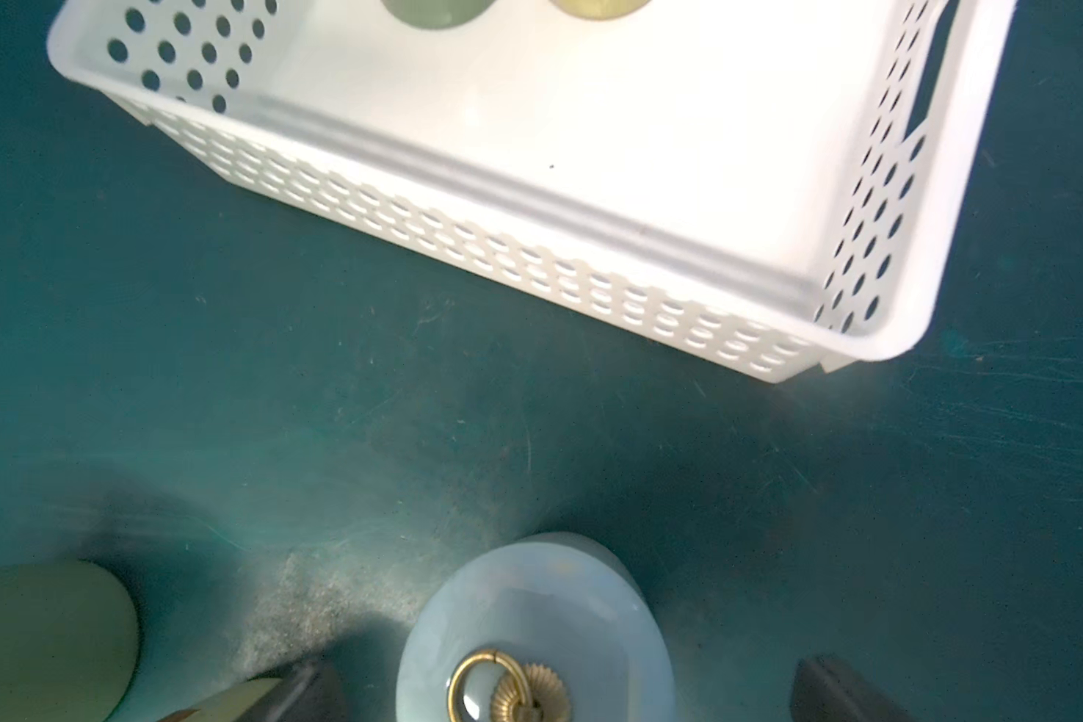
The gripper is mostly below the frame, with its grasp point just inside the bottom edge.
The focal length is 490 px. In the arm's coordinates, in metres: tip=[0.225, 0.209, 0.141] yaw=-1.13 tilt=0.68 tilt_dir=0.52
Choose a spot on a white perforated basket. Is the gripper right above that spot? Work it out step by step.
White perforated basket: pixel (698, 170)
Spot straight below the gripper: (570, 654)
Error right in the picture ≈ 0.064 m
Error up in the picture ≈ 0.205 m
Picture right, in the arm's axes = (cos(yaw), sin(yaw)) = (cos(-1.13), sin(-1.13)) = (0.427, -0.904)
Picture up, in the arm's axes = (-sin(yaw), cos(yaw)) = (0.904, 0.427)
Move = error right * picture right + error up * picture up = 0.064 * (0.427, -0.904) + 0.205 * (0.904, 0.427) = (0.213, 0.030) m
Goal = tip + move = (0.225, 0.209) + (0.213, 0.030) = (0.438, 0.239) m
Distance to move = sqrt(0.213^2 + 0.030^2) = 0.215 m
Lined up (within 0.02 m)? 0.215 >= 0.02, so no
